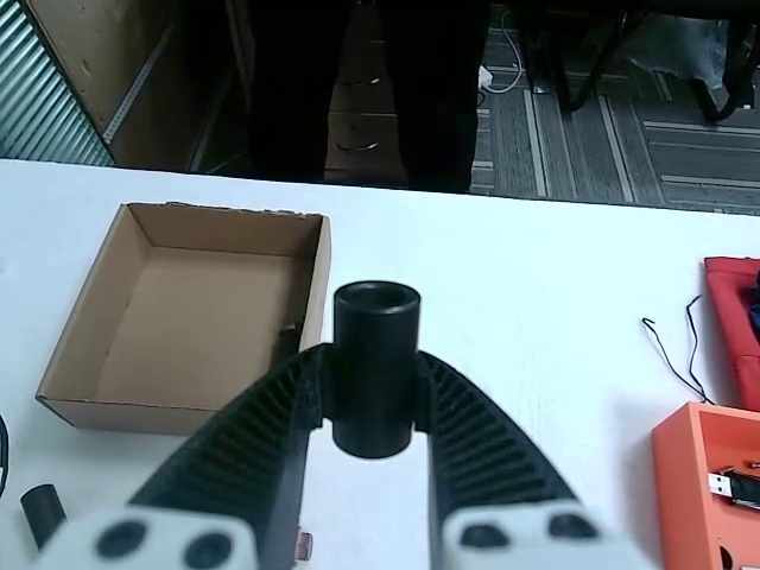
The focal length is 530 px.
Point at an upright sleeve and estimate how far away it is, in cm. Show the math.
Location: (375, 339)
Endpoints: (332, 366), (418, 373)
Size in pixels = √((418 - 332)² + (373 - 366)²) = 86 px
Actual size ≈ 2.2 cm
Depth = focal length · actual size / size in pixels = 530 · 2.2 / 86 = 13.6 cm
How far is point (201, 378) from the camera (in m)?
0.362
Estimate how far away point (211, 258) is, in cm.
41.8
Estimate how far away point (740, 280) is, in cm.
40.8
